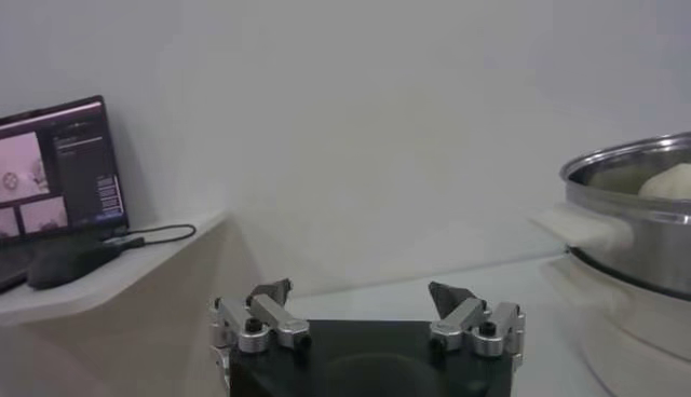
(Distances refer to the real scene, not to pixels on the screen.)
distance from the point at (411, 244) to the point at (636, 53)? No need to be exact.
Around 0.48 metres.

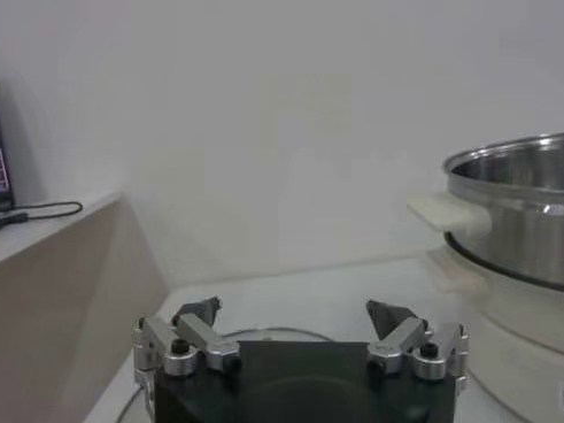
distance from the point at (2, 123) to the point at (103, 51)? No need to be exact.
Around 0.23 metres.

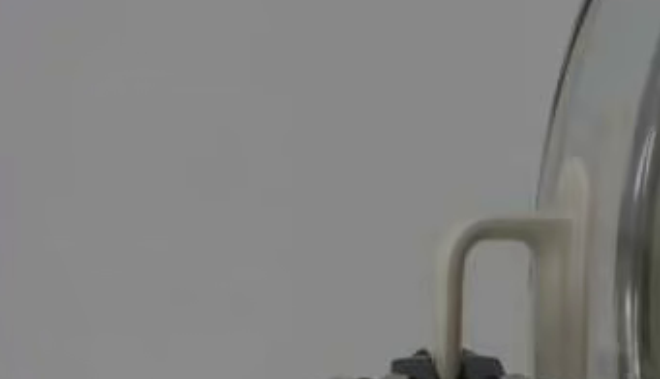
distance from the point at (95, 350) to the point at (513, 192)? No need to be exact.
Around 0.36 metres.

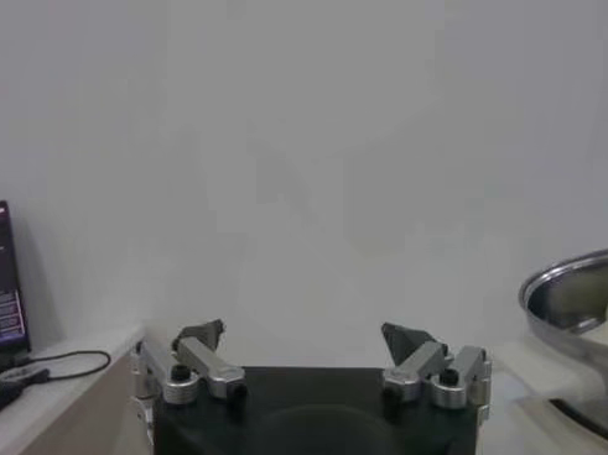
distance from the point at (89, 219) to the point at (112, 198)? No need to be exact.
Around 0.05 metres.

